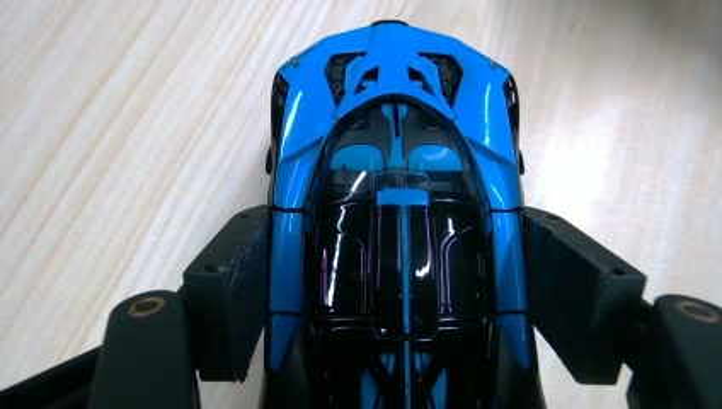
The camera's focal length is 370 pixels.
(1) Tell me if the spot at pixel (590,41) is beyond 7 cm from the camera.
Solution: Yes
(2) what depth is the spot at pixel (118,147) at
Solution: 15.1 cm
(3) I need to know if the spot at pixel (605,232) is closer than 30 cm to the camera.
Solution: Yes
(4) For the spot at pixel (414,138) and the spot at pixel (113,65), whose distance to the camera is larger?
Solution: The spot at pixel (113,65)
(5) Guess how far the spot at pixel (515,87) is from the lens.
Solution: 9.1 cm
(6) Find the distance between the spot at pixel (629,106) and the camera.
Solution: 14.1 cm
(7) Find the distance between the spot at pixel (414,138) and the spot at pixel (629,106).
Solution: 10.9 cm
